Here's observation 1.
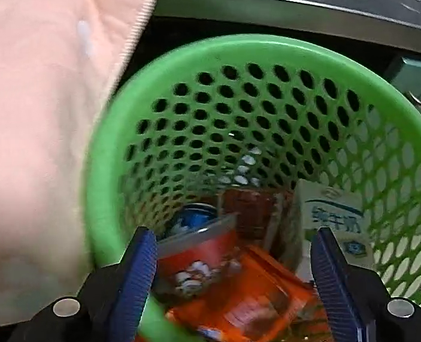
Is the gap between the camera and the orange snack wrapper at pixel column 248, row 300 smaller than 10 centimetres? no
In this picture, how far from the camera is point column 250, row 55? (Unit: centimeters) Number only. 28.7
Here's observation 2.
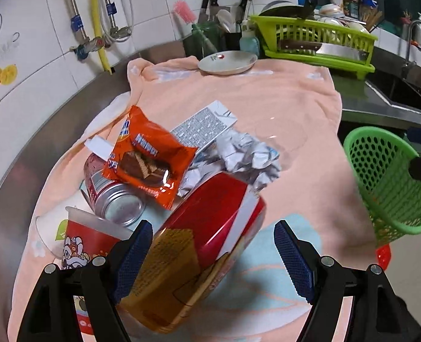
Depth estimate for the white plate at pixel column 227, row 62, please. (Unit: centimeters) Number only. 53.8
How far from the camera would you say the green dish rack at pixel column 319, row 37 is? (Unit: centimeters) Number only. 36.9
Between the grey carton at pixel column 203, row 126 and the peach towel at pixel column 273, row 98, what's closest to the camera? grey carton
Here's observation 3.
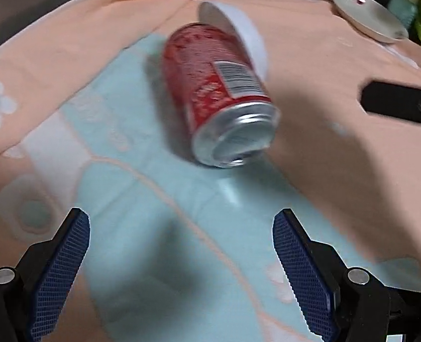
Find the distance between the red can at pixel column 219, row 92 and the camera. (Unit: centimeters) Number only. 18.6
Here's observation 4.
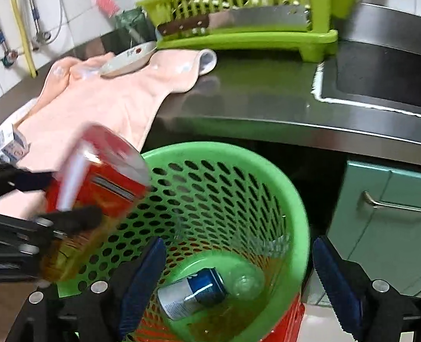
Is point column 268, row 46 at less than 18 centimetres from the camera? no
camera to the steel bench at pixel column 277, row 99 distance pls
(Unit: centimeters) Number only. 30.5
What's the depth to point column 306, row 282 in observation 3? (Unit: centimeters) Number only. 8.9
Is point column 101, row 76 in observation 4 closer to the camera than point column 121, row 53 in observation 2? no
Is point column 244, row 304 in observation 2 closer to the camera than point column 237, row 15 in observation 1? yes
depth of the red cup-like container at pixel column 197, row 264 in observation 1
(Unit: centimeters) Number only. 28.3
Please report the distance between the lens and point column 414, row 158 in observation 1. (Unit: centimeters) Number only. 27.7
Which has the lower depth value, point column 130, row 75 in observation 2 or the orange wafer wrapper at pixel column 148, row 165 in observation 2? orange wafer wrapper at pixel column 148, row 165 in observation 2
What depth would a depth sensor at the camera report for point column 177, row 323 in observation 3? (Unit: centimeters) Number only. 15.9
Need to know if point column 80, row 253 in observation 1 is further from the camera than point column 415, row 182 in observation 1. no
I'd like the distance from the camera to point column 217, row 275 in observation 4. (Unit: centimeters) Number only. 35.9
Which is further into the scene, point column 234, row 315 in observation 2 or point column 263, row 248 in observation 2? point column 263, row 248 in observation 2
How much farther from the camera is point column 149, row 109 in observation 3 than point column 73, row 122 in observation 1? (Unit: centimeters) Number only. 4.8
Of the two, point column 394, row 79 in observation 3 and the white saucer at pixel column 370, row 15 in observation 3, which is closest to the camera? point column 394, row 79 in observation 3
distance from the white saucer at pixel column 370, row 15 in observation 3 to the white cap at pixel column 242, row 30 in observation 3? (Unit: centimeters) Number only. 52.3
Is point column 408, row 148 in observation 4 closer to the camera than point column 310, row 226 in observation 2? no
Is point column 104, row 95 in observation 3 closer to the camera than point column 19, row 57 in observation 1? no
